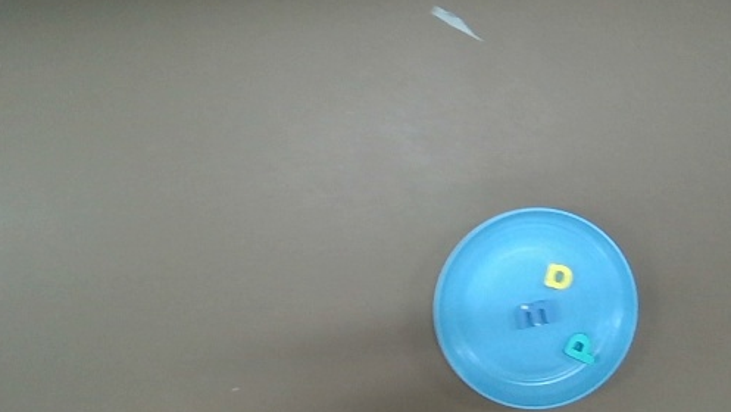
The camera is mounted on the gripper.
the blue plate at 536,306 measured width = 20 cm
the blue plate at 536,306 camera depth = 57 cm
